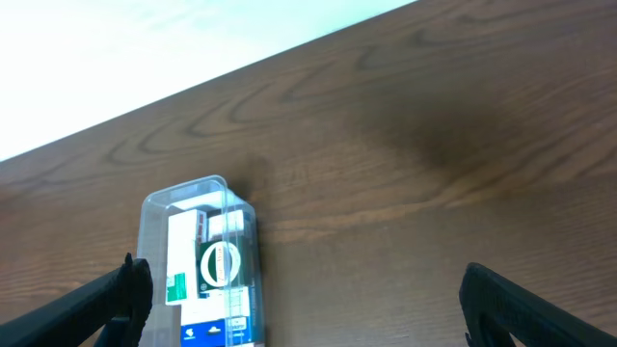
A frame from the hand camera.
TCP to the container at 229,284 along tool axis = 222 mm
L/R offset to the container at 229,284 = 95 mm left
